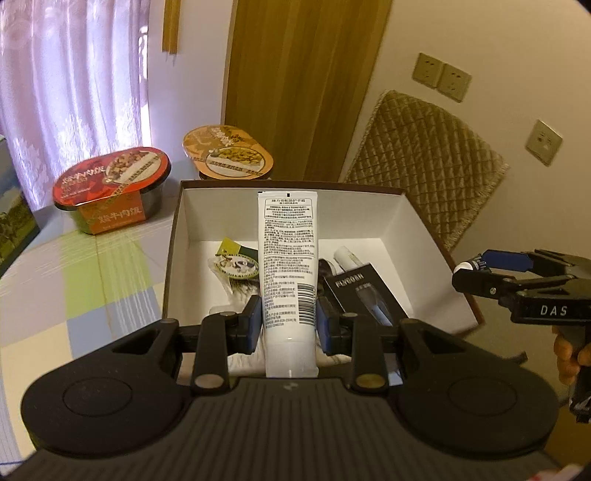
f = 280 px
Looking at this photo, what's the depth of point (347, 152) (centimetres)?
96.1 centimetres

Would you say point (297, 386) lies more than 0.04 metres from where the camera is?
yes

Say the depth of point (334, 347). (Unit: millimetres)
99 millimetres

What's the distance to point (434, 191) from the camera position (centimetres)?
67.4 centimetres

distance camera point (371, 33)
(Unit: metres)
0.619 metres

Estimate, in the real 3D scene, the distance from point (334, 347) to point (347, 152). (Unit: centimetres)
94.7 centimetres

